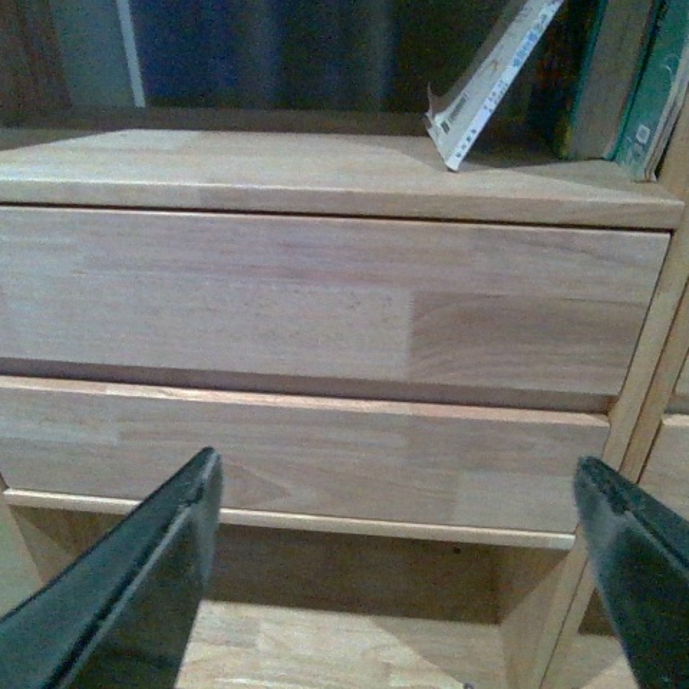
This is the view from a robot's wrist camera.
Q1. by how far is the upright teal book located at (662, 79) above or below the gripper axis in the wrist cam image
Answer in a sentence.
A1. In the wrist view, the vertical jog that puts the tool tip in line with the upright teal book located at (662, 79) is 3.7cm up.

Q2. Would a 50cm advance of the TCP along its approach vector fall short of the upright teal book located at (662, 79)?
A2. no

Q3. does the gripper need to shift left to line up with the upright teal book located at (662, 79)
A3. no

